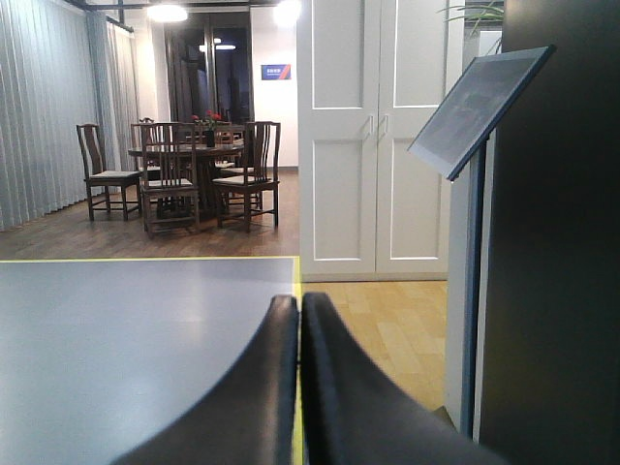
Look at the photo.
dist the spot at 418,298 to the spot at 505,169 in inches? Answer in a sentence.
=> Measured in 3D, the distance from the spot at 418,298 to the spot at 505,169 is 63.7 inches.
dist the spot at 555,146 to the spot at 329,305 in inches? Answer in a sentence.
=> Measured in 3D, the distance from the spot at 555,146 to the spot at 329,305 is 34.0 inches.
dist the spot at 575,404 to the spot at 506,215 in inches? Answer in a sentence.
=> Measured in 3D, the distance from the spot at 575,404 to the spot at 506,215 is 15.7 inches.
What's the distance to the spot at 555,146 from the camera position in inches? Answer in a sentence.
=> The camera's distance to the spot at 555,146 comes out to 32.8 inches.
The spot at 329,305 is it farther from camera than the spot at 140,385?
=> no
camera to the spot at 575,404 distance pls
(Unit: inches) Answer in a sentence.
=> The photo places the spot at 575,404 at a depth of 31.3 inches.
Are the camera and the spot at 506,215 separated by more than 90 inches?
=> no
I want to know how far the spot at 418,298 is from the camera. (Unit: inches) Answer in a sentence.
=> The scene depth at the spot at 418,298 is 100.0 inches.
